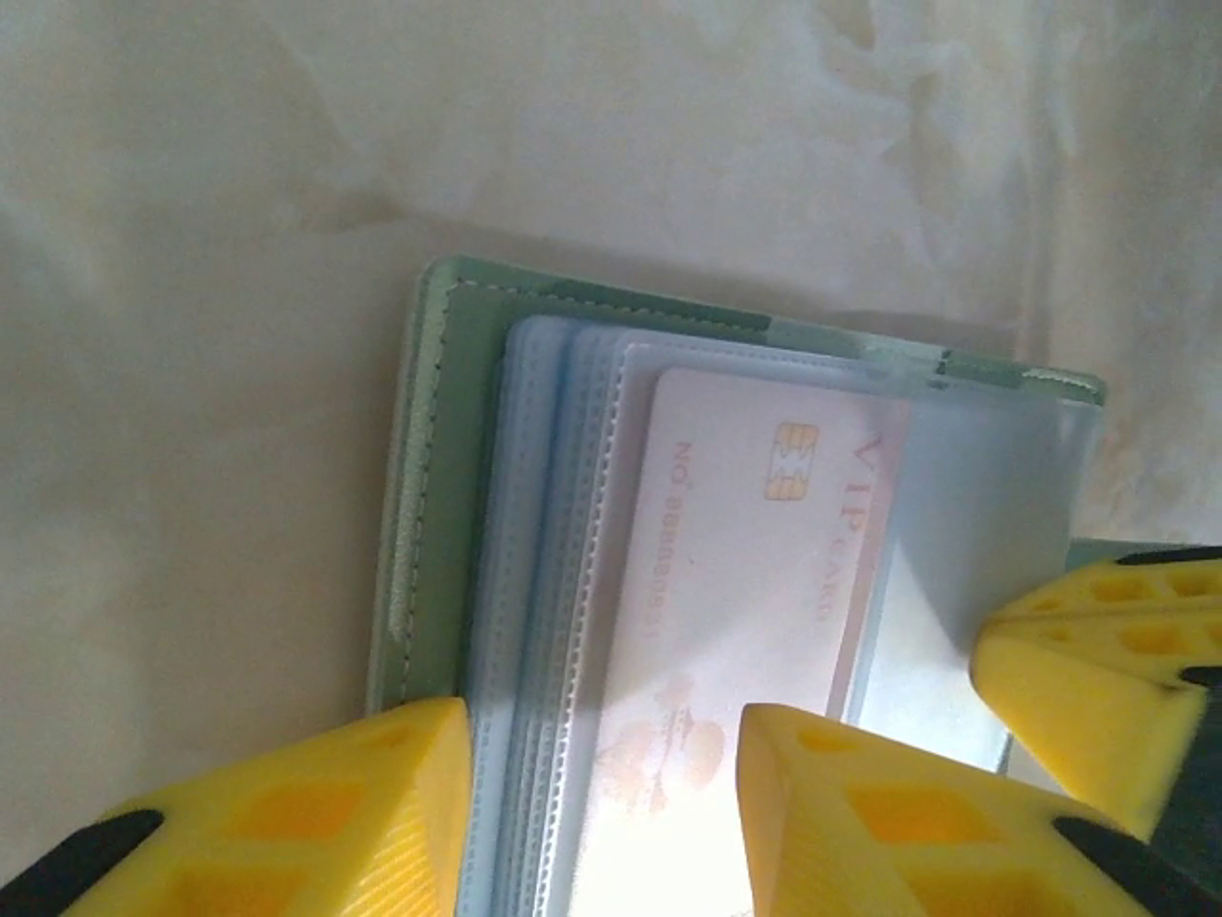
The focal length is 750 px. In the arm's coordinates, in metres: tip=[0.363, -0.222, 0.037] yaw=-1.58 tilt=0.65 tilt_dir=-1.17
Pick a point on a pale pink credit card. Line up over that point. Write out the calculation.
Pale pink credit card: at (764, 554)
Going straight down, the gripper lands at: (575, 715)
Offset right in the picture: about 0.033 m
Offset up in the picture: about 0.017 m
Picture right, in the arm's axes = (cos(yaw), sin(yaw)) = (cos(-1.58), sin(-1.58)) = (-0.009, -1.000)
Picture up, in the arm's axes = (-sin(yaw), cos(yaw)) = (1.000, -0.009)
Move = offset right * picture right + offset up * picture up = 0.033 * (-0.009, -1.000) + 0.017 * (1.000, -0.009) = (0.017, -0.033) m
New position = tip + move = (0.363, -0.222) + (0.017, -0.033) = (0.380, -0.255) m
Length of the move = sqrt(0.017^2 + (-0.033)^2) = 0.037 m
Lined up to begin with (within 0.02 m)? 0.037 >= 0.02, so no
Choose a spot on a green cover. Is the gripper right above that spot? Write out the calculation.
Green cover: at (430, 497)
Going straight down, the gripper lands at: (575, 715)
Offset right in the picture: about -0.015 m
Offset up in the picture: about 0.031 m
Picture right, in the arm's axes = (cos(yaw), sin(yaw)) = (cos(-1.58), sin(-1.58)) = (-0.009, -1.000)
Picture up, in the arm's axes = (-sin(yaw), cos(yaw)) = (1.000, -0.009)
Move = offset right * picture right + offset up * picture up = -0.015 * (-0.009, -1.000) + 0.031 * (1.000, -0.009) = (0.031, 0.015) m
New position = tip + move = (0.363, -0.222) + (0.031, 0.015) = (0.394, -0.207) m
Length of the move = sqrt(0.031^2 + 0.015^2) = 0.034 m
Lined up (within 0.02 m)? 0.034 >= 0.02, so no
